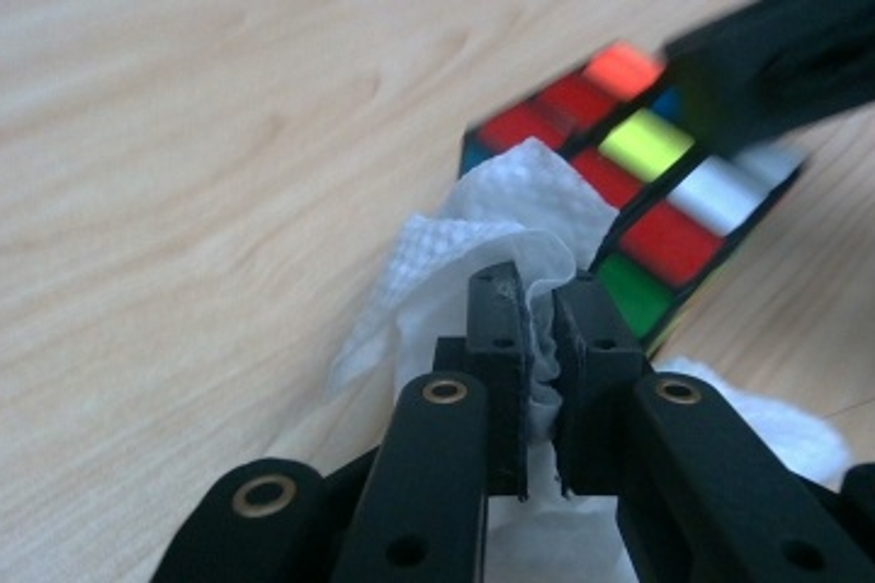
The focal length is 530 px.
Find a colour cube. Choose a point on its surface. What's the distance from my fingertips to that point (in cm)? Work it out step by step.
Where the fingertips would meet: at (526, 327), depth ≈ 11.4 cm
Colour cube: at (691, 195), depth ≈ 10.5 cm
Ahead = object depth - fingertip depth = 10.5 - 11.4 = -0.9 cm
Right of the fingertips ≈ 3.2 cm
Down from the fingertips ≈ -2.7 cm
Total distance = sqrt(ahead^2 + right^2 + down^2) = sqrt((-0.9)^2 + 3.2^2 + (-2.7)^2) = 4.3 cm
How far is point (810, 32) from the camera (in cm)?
9.5
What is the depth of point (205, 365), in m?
0.133
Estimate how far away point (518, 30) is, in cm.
23.4
